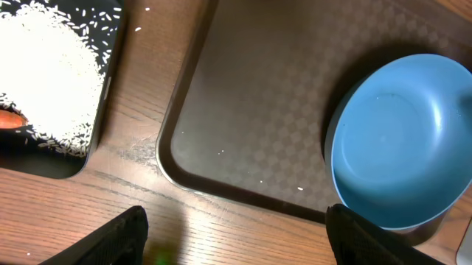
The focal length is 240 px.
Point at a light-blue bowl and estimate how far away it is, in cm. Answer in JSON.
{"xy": [400, 150], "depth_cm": 32.2}
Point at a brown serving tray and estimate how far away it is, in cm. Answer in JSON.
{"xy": [282, 52], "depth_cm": 27.1}
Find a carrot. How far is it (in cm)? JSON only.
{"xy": [12, 121], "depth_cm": 23.0}
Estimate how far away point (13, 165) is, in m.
0.214
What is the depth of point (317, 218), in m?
0.319
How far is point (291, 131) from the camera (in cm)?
29.0
